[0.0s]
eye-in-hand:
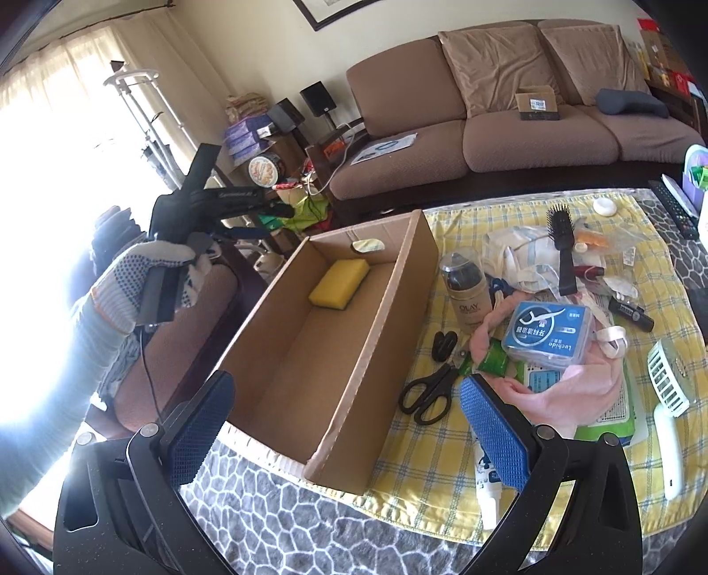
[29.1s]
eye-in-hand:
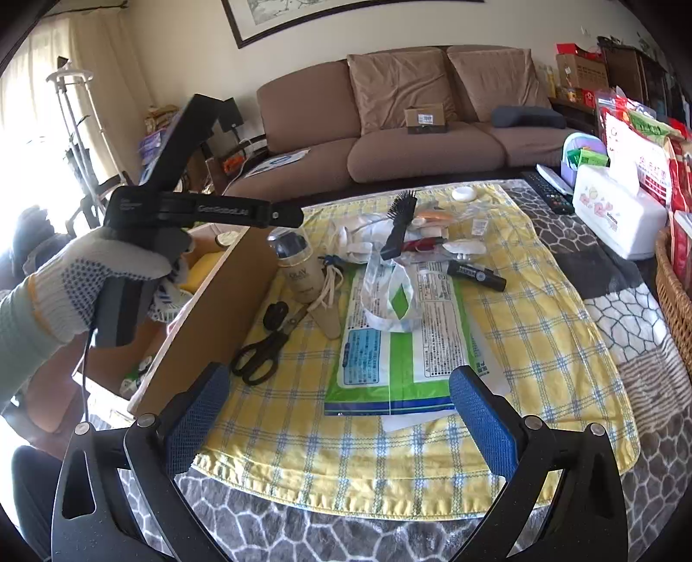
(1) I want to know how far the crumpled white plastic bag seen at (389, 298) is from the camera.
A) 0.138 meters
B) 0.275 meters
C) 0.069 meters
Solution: B
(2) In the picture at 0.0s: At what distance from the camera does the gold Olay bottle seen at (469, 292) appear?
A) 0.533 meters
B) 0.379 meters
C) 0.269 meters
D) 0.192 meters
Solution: C
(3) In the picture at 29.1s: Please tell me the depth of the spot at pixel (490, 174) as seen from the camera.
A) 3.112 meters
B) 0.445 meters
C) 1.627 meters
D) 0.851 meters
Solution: D
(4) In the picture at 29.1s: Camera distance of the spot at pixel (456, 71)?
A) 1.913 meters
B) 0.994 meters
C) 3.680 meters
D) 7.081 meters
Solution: B
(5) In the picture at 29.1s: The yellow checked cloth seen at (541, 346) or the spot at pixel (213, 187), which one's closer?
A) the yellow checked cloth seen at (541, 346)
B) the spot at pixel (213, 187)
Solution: A
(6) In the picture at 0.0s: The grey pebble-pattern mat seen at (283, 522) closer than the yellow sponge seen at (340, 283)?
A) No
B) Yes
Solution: B
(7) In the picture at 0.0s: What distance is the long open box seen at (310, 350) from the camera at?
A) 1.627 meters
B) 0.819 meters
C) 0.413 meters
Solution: C
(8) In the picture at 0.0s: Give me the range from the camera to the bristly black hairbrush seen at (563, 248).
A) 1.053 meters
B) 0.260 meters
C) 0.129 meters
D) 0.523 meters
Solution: B
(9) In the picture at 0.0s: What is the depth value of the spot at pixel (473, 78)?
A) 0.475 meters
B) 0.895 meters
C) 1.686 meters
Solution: B
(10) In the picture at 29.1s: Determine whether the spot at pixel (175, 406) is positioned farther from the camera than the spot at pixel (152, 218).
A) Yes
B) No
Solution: B
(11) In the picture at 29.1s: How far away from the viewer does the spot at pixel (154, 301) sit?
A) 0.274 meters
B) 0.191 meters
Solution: B
